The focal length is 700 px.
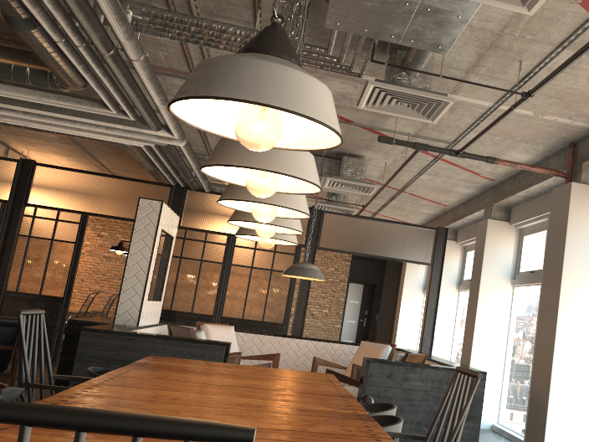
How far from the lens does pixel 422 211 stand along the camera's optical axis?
38.5 ft

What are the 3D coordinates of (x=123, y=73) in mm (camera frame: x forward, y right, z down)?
(5549, -1195, -1076)

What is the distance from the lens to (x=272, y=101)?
138 cm

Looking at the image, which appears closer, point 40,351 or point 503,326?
point 40,351

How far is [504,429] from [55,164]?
892 cm

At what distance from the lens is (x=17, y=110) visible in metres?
7.68

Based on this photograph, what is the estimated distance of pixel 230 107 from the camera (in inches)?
66.6

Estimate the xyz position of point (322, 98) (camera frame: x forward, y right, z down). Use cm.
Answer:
(146, 6, -25)

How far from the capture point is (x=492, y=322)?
8.66 metres

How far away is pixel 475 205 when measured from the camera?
977 centimetres

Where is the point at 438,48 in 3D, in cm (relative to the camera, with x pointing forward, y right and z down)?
(417, 86, -106)

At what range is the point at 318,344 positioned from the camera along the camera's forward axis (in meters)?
9.82

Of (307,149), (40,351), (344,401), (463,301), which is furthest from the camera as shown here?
(463,301)

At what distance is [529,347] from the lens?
311 inches

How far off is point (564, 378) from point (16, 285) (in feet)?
28.1

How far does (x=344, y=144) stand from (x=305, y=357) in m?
3.28

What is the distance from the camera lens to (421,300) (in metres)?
14.3

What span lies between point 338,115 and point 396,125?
0.85 m

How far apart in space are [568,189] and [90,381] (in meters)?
4.52

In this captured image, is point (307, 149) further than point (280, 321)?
No

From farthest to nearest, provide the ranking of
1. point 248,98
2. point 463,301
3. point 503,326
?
point 463,301 → point 503,326 → point 248,98

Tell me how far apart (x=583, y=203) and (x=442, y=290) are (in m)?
5.63

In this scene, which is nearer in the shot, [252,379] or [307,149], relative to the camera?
[307,149]
